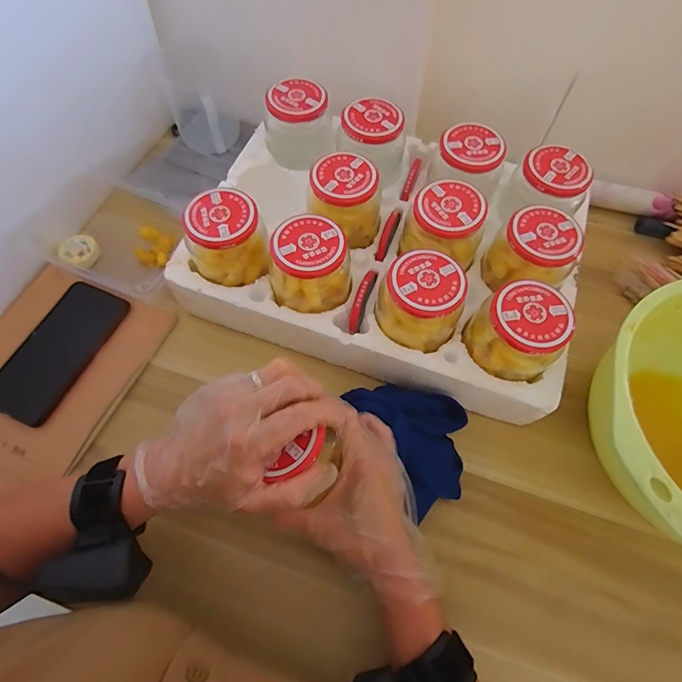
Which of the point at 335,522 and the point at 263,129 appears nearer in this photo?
the point at 335,522

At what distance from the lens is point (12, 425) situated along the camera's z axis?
0.44m

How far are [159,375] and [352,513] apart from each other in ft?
0.91

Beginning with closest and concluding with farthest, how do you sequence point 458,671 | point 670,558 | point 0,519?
point 458,671, point 0,519, point 670,558

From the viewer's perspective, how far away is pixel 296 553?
0.39 m

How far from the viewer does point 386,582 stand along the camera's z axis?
317 millimetres

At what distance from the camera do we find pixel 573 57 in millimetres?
486

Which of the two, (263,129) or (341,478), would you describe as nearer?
(341,478)

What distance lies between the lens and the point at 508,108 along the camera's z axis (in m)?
0.52

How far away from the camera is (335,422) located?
32.1cm

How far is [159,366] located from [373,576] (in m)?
0.32

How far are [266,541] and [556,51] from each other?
0.62 m

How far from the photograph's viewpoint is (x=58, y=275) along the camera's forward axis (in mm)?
495

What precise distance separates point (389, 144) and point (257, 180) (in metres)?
0.16

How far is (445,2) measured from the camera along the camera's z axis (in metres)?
0.45

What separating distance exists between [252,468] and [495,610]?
0.856 ft

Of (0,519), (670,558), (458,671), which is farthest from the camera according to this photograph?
(670,558)

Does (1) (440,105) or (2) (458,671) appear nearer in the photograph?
(2) (458,671)

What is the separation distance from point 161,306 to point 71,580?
0.952ft

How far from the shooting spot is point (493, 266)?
0.45 metres

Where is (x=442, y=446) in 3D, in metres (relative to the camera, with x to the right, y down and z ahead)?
(0.095, 0.099, 0.393)

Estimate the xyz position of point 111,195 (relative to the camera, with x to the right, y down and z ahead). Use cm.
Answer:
(-30.8, -19.5, 56.0)

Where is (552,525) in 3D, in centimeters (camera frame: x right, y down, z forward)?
(20.3, 17.8, 40.2)
